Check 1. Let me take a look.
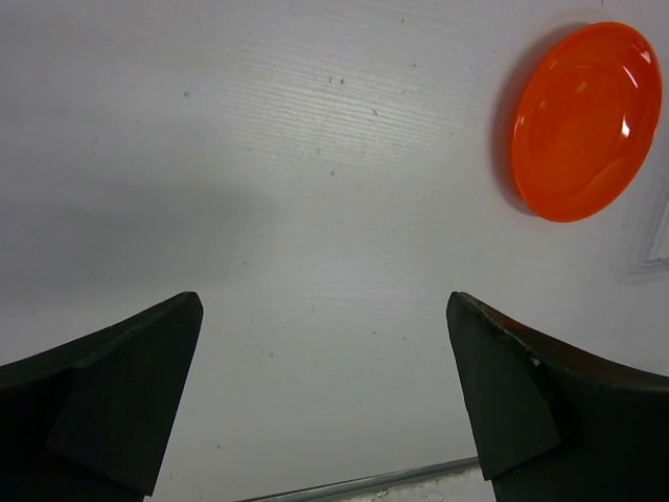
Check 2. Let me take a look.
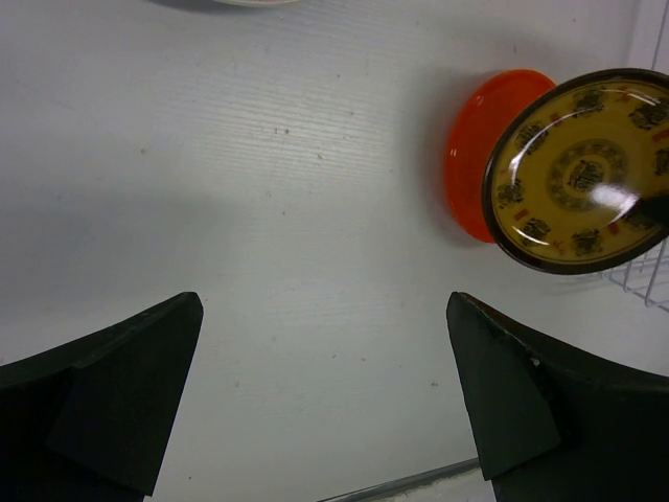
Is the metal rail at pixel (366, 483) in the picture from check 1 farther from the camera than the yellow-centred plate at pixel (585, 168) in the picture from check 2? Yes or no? yes
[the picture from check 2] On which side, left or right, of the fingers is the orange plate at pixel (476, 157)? right
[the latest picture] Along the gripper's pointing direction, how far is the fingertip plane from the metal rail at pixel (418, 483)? roughly 0.4 inches
